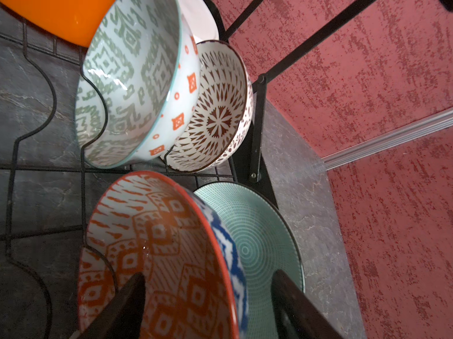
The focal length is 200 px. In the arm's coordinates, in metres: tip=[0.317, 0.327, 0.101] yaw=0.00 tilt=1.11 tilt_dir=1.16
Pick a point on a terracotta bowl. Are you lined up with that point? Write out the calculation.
Terracotta bowl: pixel (156, 243)
Spot straight below the gripper: (204, 283)
Gap right in the picture ~ 0.002 m
Gap up in the picture ~ 0.025 m
Picture right, in the arm's axes = (cos(yaw), sin(yaw)) = (cos(0.00), sin(0.00)) = (1.000, 0.000)
Picture up, in the arm's axes = (-sin(yaw), cos(yaw)) = (0.000, 1.000)
Move = gap right * picture right + gap up * picture up = 0.002 * (1.000, 0.000) + 0.025 * (0.000, 1.000) = (0.002, 0.025) m
Target = tip + move = (0.317, 0.327) + (0.002, 0.025) = (0.319, 0.352) m
Distance to move = sqrt(0.002**2 + 0.025**2) = 0.025 m
Lined up (within 0.02 m)? 0.025 >= 0.02, so no
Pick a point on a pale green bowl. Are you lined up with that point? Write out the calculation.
Pale green bowl: pixel (257, 243)
Spot straight below the gripper: (204, 283)
Gap right in the picture ~ 0.064 m
Gap up in the picture ~ 0.025 m
Picture right, in the arm's axes = (cos(yaw), sin(yaw)) = (cos(0.00), sin(0.00)) = (1.000, 0.000)
Picture up, in the arm's axes = (-sin(yaw), cos(yaw)) = (0.000, 1.000)
Move = gap right * picture right + gap up * picture up = 0.064 * (1.000, 0.000) + 0.025 * (0.000, 1.000) = (0.064, 0.025) m
Target = tip + move = (0.317, 0.327) + (0.064, 0.025) = (0.381, 0.352) m
Distance to move = sqrt(0.064**2 + 0.025**2) = 0.069 m
Lined up (within 0.02 m)? 0.069 >= 0.02, so no
